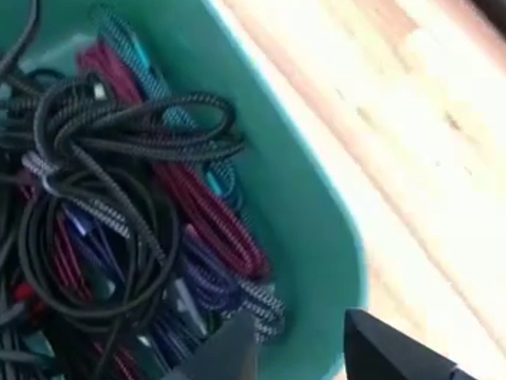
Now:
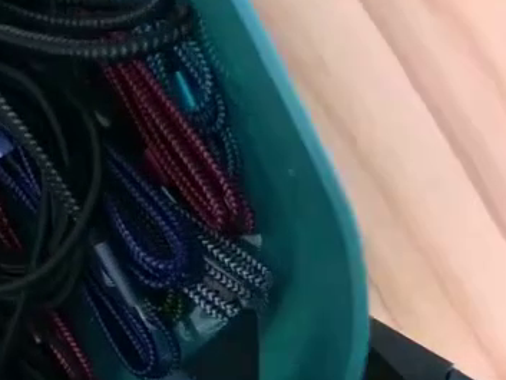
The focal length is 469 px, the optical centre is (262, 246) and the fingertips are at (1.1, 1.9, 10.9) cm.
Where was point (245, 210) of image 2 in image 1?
[264, 260]
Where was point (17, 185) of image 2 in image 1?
[95, 255]
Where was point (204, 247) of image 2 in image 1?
[245, 280]
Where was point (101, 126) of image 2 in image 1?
[173, 205]
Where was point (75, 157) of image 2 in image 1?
[160, 224]
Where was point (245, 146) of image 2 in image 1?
[257, 219]
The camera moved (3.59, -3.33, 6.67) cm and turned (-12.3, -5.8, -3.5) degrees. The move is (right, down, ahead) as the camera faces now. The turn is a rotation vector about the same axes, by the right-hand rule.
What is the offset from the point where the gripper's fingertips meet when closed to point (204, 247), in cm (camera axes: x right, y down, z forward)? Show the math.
In image 1: (245, 280)
Lens distortion: small
Without the rotation = (245, 280) rotated by (12.3, 5.8, 3.5) degrees = (294, 179)
Shift in x = 294 - 204 = 90 px
Pixels from centre = 294 - 262 = 32 px
Depth = (focal length × move right - pixels from centre × move ahead) / shift = (469 × 3.59 - 32 × 6.67) / 90 = (1683.71 - 213.44) / 90 = 1470.27 / 90 = 16.3 cm
Right of the camera = (x - centre x) × depth / focal length = (204 - 262) × 16.3 / 469 = -2.0 cm
Down from the camera = (y - centre y) × depth / focal length = (247 - 246) × 16.3 / 469 = 0.0 cm
From the fingertips = (right, down, depth) - fingertips = (-2.0, 0.0, 16.3) - (1.1, 1.9, 10.9) = (-3.1, -1.9, 5.4) cm
Between the fingers? no
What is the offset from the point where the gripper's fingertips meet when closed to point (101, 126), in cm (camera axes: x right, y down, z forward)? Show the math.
In image 1: (173, 205)
Lens distortion: small
Without the rotation = (173, 205) rotated by (12.3, 5.8, 3.5) degrees = (225, 97)
Shift in x = 225 - 101 = 124 px
Pixels from centre = 225 - 262 = -37 px
Depth = (focal length × move right - pixels from centre × move ahead) / shift = (469 × 3.59 - (-37) × 6.67) / 124 = (1683.71 - (-246.79)) / 124 = 1930.5 / 124 = 15.6 cm
Right of the camera = (x - centre x) × depth / focal length = (101 - 262) × 15.6 / 469 = -5.4 cm
Down from the camera = (y - centre y) × depth / focal length = (126 - 246) × 15.6 / 469 = -4.0 cm
From the fingertips = (right, down, depth) - fingertips = (-5.4, -4.0, 15.6) - (1.1, 1.9, 10.9) = (-6.5, -5.9, 4.7) cm
Between the fingers? no
